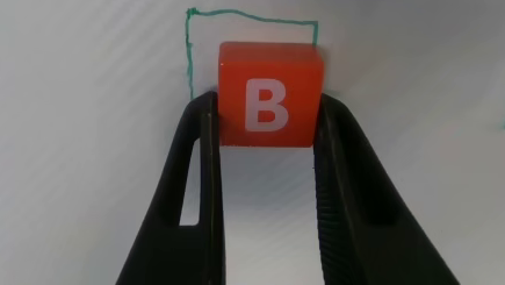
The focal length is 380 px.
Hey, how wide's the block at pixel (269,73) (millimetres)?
29 mm
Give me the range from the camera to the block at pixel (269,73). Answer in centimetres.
10.6 cm
